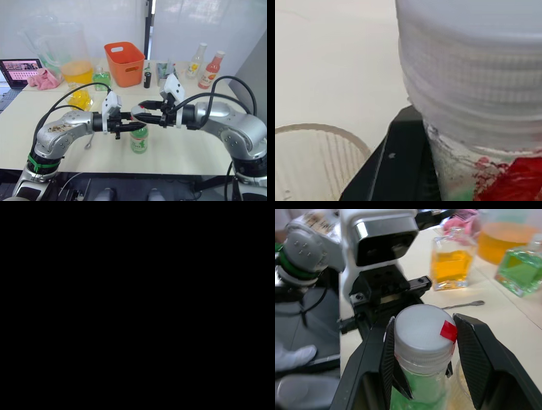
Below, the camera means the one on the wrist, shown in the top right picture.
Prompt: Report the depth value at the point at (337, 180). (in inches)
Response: around 7.9 inches

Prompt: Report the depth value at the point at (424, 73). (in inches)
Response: around 2.2 inches

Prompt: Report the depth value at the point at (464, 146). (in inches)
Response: around 2.4 inches

